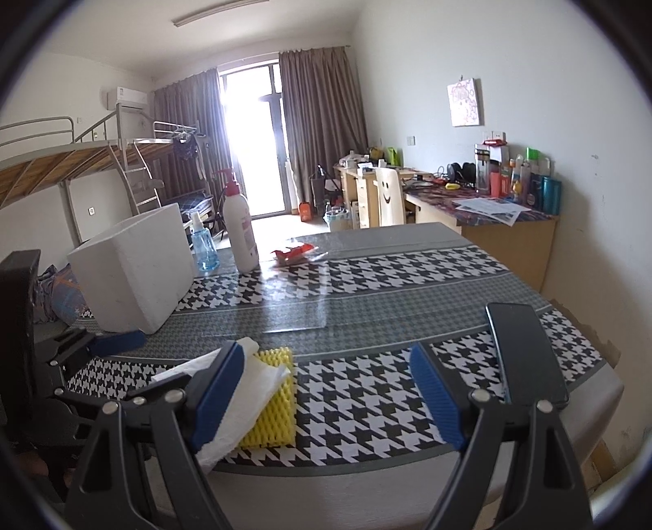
Measured side to side, is the white pump bottle at pixel (241, 228) larger than 80 millimeters?
No
The blue spray bottle at pixel (204, 249) is how far from the red packet at pixel (294, 252) (mm)? A rough figure will do.
194
Need to know the nearer one: the dark phone at pixel (522, 347) or the blue spray bottle at pixel (204, 249).
dark phone
What's the z-distance of the white pump bottle at pixel (241, 228) from the camera (mm)? A rough figure will do.
421
From the camera's point of view, which is nearer: the tissue at pixel (253, 391) or the red packet at pixel (294, 252)?
tissue
